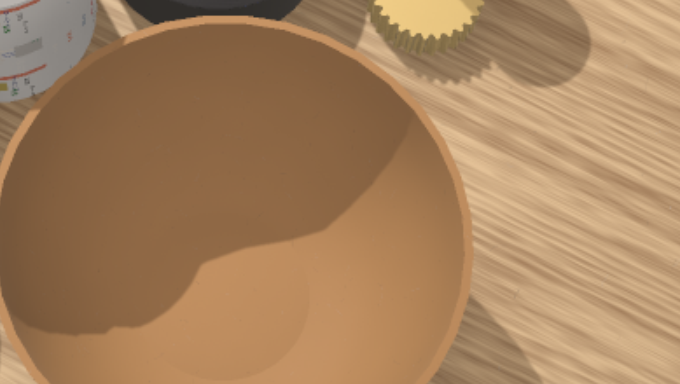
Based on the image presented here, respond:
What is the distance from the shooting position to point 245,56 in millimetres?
685

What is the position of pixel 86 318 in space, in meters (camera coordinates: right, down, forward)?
(-0.089, 0.044, 0.684)

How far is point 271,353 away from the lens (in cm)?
69.5

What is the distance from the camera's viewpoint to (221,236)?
70.8 centimetres

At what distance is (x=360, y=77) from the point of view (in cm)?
67.4

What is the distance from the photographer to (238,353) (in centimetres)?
69.3

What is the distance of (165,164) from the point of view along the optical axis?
0.71 metres

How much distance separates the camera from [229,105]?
70.1 centimetres

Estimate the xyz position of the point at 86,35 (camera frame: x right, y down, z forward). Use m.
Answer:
(-0.093, -0.057, 0.716)

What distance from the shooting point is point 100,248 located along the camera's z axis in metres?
0.70
